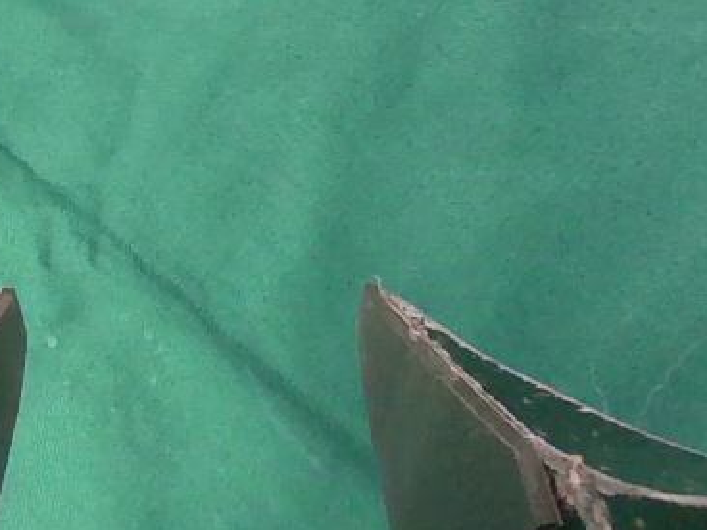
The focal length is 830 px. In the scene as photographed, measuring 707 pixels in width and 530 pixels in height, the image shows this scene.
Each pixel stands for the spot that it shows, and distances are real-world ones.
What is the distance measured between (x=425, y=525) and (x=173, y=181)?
5.37 inches

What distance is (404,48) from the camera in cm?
22.1

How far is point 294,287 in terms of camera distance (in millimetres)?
222

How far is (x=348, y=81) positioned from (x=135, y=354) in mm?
94

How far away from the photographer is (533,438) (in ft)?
0.28

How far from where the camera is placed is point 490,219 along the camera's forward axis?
0.22m

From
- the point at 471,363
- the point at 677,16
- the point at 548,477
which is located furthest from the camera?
the point at 677,16

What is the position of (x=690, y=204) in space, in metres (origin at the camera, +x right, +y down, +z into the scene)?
(0.080, -0.015, 0.220)

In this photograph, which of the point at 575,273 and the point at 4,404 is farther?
the point at 575,273

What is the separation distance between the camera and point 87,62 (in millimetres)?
222

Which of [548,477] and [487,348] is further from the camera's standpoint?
[487,348]

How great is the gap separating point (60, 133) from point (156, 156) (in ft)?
0.10

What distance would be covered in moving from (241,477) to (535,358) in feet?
0.27

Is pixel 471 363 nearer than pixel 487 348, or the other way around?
pixel 471 363

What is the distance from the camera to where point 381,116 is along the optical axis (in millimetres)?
221

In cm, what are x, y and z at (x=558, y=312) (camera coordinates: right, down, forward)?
(4.9, 1.1, 22.1)

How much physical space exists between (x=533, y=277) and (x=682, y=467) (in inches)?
5.65

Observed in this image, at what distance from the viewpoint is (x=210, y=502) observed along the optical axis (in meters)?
0.22

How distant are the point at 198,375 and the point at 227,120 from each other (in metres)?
0.07

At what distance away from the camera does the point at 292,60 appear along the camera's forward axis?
0.726 feet

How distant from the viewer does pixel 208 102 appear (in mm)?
222

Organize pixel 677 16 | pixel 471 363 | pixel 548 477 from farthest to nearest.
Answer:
1. pixel 677 16
2. pixel 471 363
3. pixel 548 477

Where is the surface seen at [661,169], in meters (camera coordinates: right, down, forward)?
(0.074, -0.024, 0.220)
